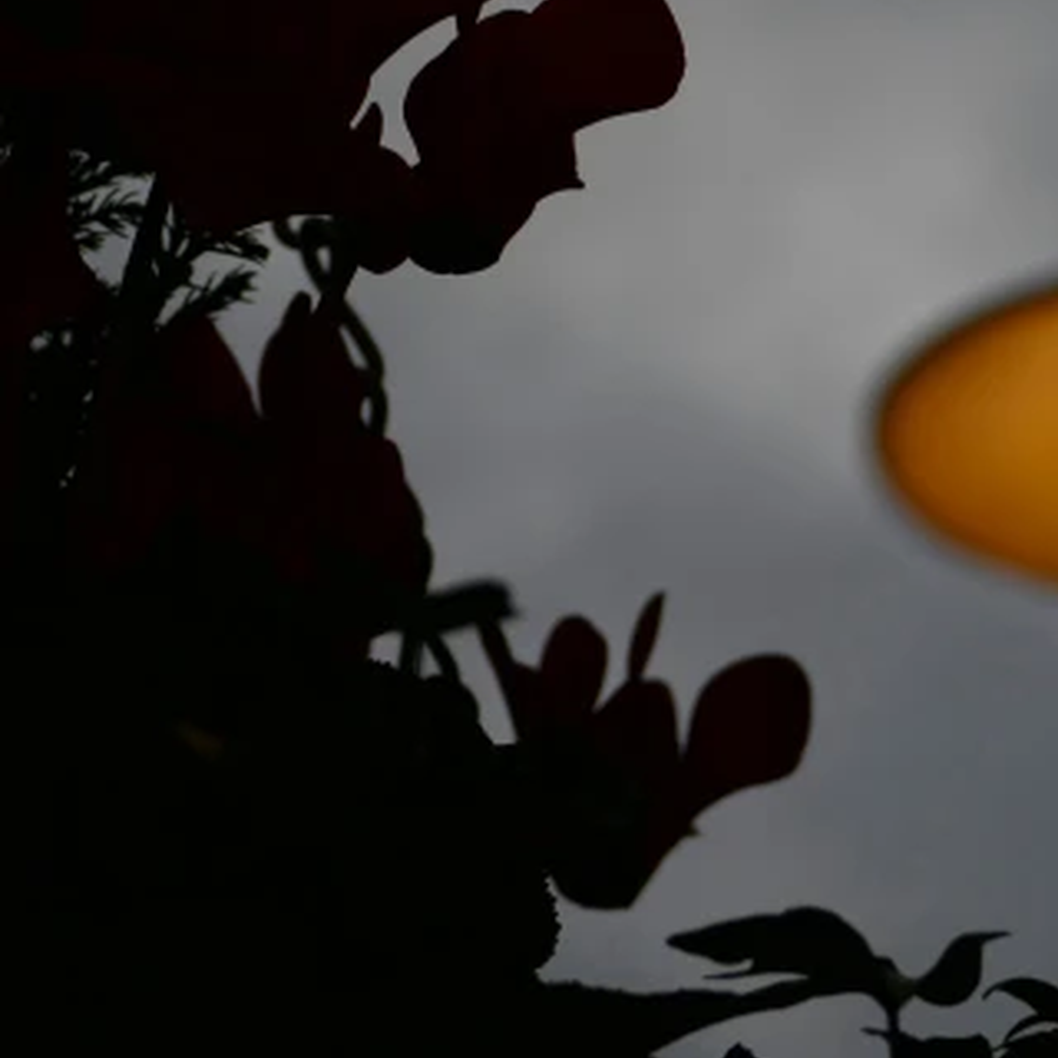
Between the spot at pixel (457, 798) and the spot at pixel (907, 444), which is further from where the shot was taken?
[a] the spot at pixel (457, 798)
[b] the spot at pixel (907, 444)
b

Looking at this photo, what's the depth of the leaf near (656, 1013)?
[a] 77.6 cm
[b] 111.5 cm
b

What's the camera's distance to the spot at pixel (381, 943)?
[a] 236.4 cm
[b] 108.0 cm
b

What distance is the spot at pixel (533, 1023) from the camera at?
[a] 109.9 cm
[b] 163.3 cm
a

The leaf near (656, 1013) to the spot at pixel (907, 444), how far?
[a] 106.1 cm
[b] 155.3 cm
b

